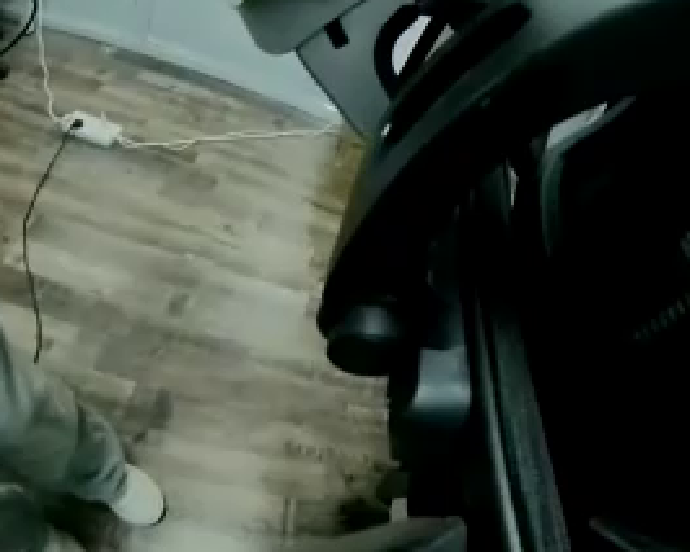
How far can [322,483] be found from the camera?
0.94 m

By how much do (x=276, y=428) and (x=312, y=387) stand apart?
15.3 centimetres

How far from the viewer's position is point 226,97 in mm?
1828

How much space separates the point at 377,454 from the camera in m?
1.01

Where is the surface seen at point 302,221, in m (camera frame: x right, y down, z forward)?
(-0.154, -0.193, 1.486)

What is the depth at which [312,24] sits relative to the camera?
16.1cm

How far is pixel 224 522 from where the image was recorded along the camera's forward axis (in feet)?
2.79

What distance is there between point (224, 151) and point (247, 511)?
49.50 inches

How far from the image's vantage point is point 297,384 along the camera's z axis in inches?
43.22

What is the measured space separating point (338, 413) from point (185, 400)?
1.280ft

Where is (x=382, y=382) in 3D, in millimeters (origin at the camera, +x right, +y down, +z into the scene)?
(100, 313, 1156)

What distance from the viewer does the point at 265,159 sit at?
164.1 cm

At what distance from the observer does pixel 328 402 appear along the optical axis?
108.4 cm

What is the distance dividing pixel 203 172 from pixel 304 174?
1.241ft

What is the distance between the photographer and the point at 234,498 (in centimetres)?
88.5

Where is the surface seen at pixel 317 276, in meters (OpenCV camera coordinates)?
(-0.089, 0.000, 1.354)
